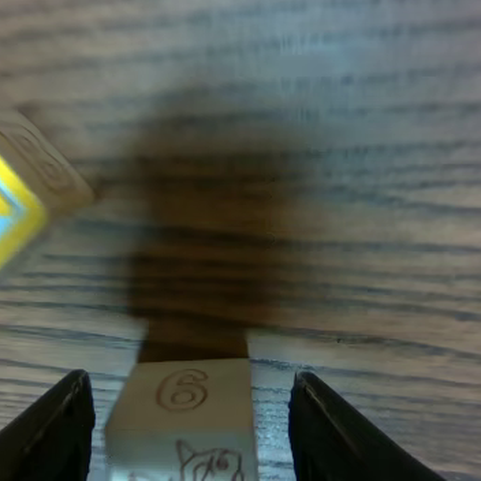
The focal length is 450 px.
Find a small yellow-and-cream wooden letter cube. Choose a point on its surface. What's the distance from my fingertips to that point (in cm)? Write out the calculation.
Where the fingertips would meet: pixel (187, 396), depth ≈ 9.5 cm
Small yellow-and-cream wooden letter cube: pixel (179, 431), depth ≈ 8.5 cm
Ahead = object depth − fingertip depth = 8.5 − 9.5 = -1.0 cm
Right of the fingertips ≈ -0.2 cm
Down from the fingertips ≈ 0.3 cm
Total distance = √(ahead² + right² + down²) = √((-1.0)² + (-0.2)² + 0.3²) = 1.1 cm
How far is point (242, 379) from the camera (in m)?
0.101
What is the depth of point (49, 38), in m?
0.106
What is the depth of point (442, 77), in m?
0.098
